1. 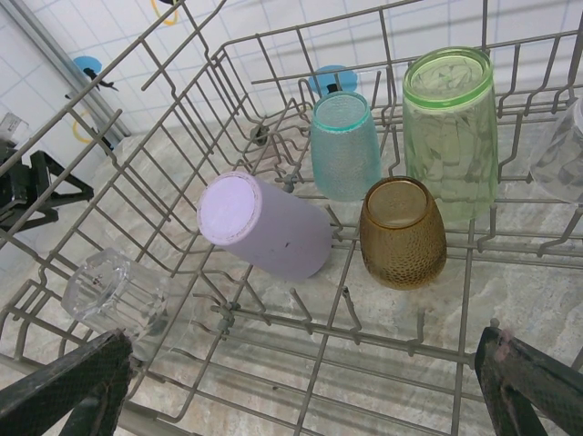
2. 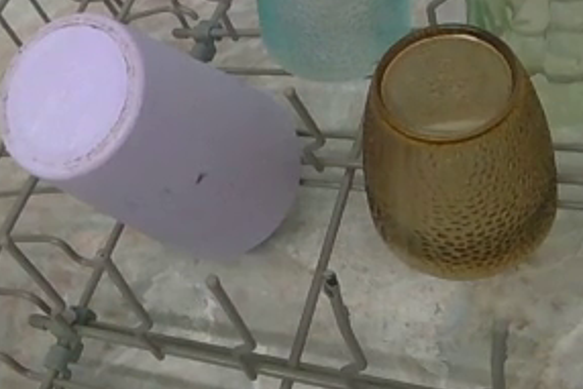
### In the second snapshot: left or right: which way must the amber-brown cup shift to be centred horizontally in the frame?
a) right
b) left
b

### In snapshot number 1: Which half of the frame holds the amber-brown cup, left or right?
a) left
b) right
b

